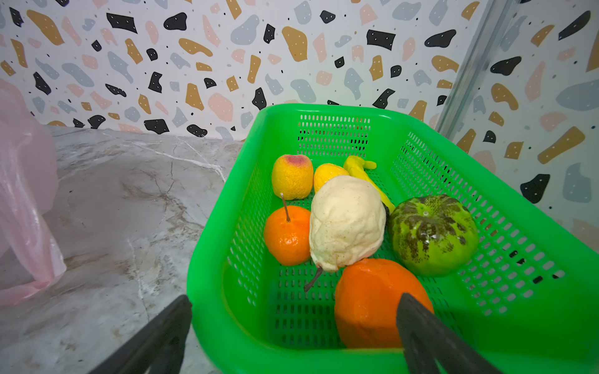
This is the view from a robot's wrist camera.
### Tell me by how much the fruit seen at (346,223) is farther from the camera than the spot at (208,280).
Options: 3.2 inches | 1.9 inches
1.9 inches

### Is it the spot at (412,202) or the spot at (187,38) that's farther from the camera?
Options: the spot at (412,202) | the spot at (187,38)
the spot at (187,38)

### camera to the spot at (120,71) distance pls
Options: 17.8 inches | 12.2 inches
17.8 inches

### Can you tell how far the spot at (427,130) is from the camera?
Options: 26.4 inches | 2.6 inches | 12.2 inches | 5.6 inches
12.2 inches

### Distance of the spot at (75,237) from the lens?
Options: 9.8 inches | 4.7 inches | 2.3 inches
9.8 inches

